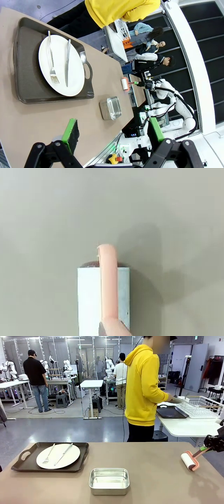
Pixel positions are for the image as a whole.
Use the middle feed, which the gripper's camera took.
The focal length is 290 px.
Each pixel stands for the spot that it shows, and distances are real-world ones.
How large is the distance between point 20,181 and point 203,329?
0.282 meters

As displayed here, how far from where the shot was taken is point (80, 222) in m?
0.307

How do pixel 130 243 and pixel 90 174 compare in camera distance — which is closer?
pixel 130 243

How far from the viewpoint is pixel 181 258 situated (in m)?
0.252

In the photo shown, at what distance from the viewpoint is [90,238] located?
299mm

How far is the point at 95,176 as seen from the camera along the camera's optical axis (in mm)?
303

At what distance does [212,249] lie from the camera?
0.240 m

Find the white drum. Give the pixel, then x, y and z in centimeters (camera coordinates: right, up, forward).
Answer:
(88, 309), at (-1.8, -4.4, 22.0)

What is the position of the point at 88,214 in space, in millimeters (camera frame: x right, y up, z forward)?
(-25, 39, 303)

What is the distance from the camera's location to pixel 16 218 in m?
0.354

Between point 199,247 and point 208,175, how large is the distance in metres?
0.067

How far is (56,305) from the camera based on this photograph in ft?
1.024

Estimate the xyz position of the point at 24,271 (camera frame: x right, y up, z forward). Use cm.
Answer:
(-10.6, -2.2, 33.9)

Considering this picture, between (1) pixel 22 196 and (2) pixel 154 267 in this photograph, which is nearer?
(2) pixel 154 267

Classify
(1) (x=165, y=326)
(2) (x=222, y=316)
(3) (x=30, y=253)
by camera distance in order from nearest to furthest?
(2) (x=222, y=316), (1) (x=165, y=326), (3) (x=30, y=253)

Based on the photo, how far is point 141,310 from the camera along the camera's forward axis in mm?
266

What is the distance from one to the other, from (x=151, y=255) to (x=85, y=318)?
8.8 cm

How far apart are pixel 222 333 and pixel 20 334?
237 mm
